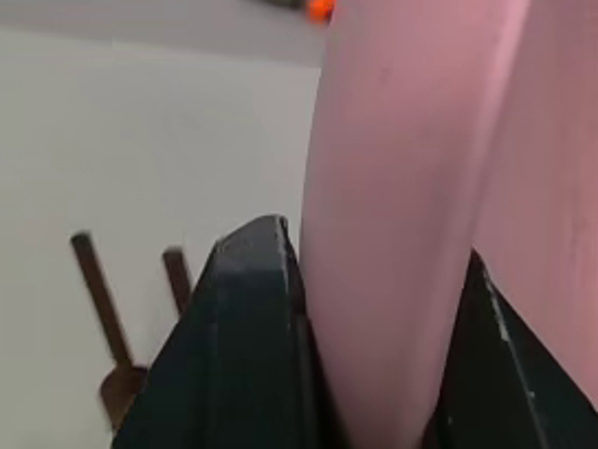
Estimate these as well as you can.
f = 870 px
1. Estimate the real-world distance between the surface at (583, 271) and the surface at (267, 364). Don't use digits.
Fourteen centimetres
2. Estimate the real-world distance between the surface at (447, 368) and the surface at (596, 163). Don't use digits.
Thirteen centimetres
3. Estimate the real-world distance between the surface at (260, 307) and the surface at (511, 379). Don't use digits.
Two centimetres
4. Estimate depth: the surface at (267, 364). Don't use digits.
Six centimetres
